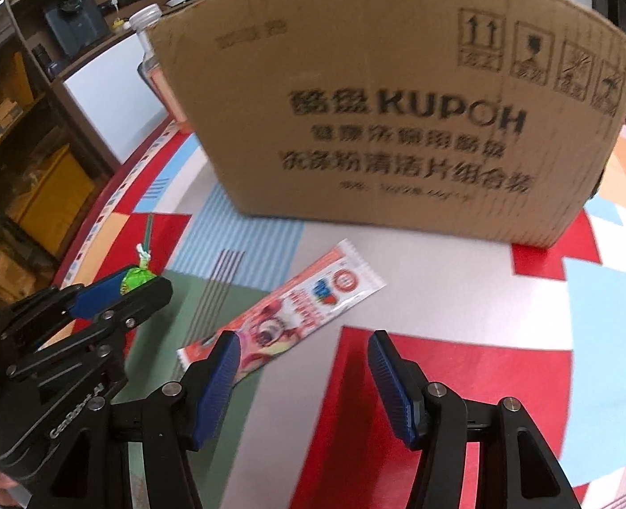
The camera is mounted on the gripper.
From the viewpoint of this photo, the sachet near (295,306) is 149 millimetres away.
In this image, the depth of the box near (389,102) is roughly 96 millimetres.
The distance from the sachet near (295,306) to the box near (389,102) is 112 millimetres.
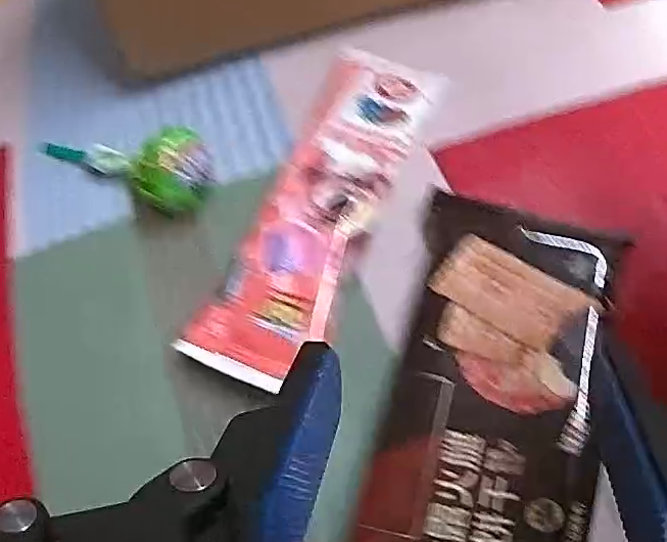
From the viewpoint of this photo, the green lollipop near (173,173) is 182 millimetres away.
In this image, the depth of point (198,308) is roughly 181 millimetres.
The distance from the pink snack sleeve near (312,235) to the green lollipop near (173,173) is 46 millimetres.
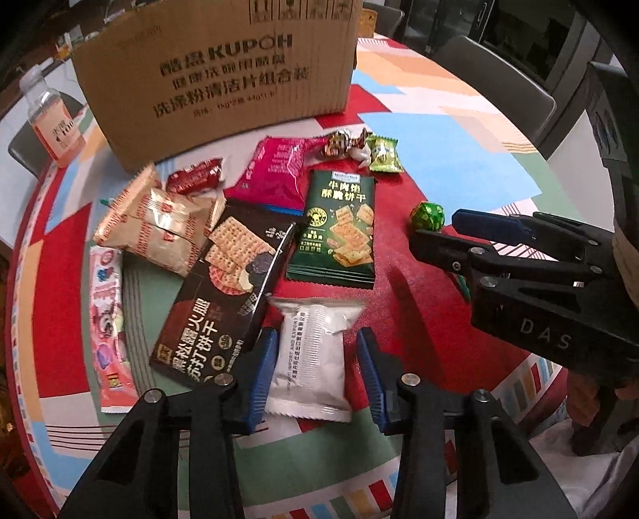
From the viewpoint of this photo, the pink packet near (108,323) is 115 millimetres away.
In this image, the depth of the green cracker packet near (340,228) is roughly 151 millimetres.
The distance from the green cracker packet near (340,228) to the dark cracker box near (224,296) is 80 millimetres.
